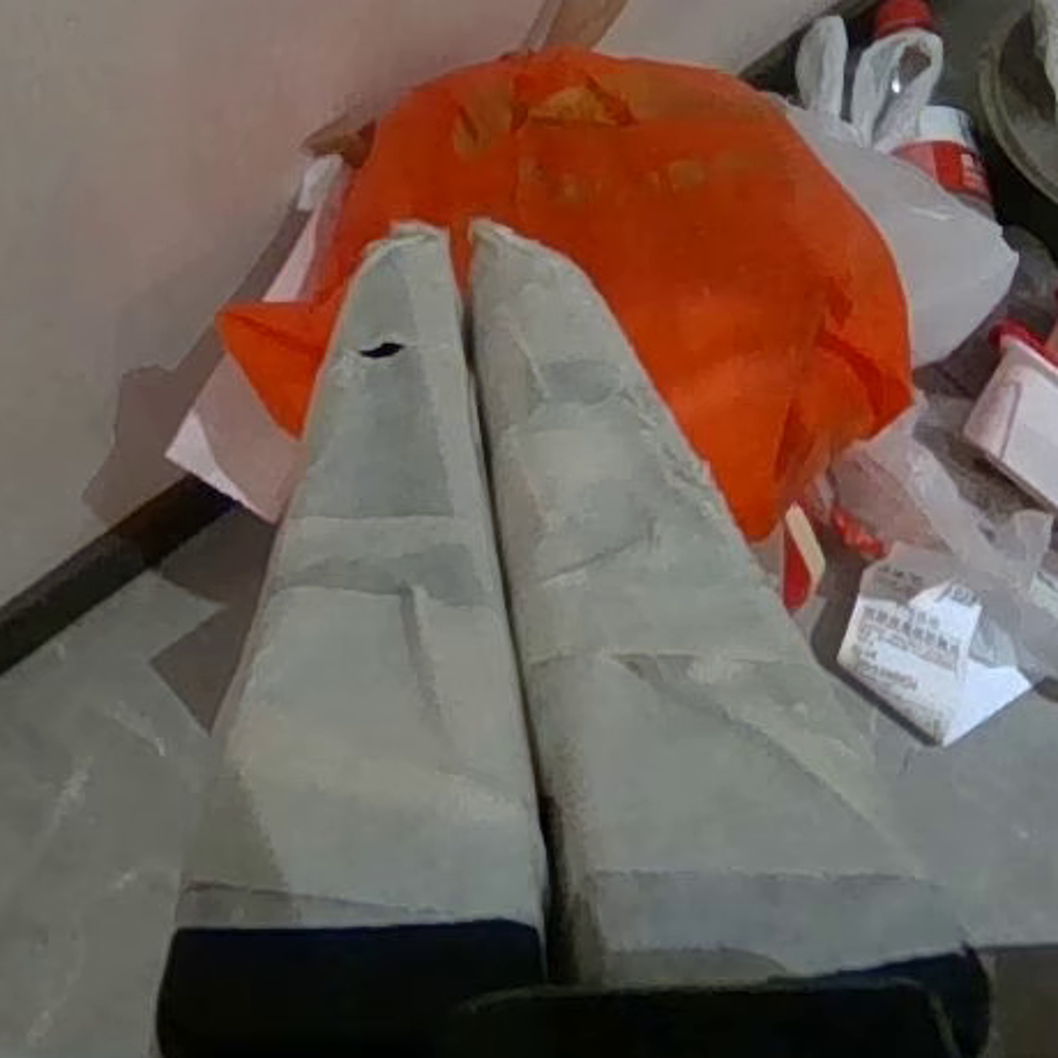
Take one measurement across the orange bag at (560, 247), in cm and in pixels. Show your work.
Real span ≈ 20.0 cm
Endpoints: (423, 86), (781, 508)
Span in pixels = sqrt((781 - 423)^2 + (508 - 86)^2) = 553 px
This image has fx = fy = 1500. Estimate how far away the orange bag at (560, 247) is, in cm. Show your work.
Distance from the camera = focal length * real span / span in pixels = 1500 * 20.0 / 553 = 54.2 cm
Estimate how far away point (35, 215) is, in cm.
51.0
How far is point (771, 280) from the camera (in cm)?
49.9
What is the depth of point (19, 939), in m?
0.700
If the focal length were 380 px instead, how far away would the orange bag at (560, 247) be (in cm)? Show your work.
Distance from the camera = focal length * real span / span in pixels = 380 * 20.0 / 553 = 13.7 cm
